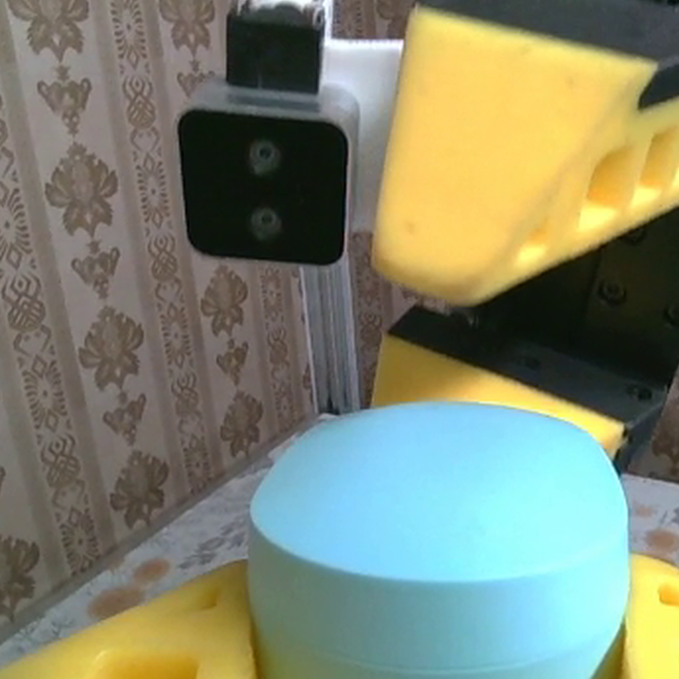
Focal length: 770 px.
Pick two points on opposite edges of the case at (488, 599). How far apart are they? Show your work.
Actual span ≈ 3.5 cm
Edge pixels: (250, 599), (626, 599)
Span in pixels = 626 - 250 = 376 px
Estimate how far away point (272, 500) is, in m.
0.074
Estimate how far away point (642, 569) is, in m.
0.082
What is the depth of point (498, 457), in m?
0.080
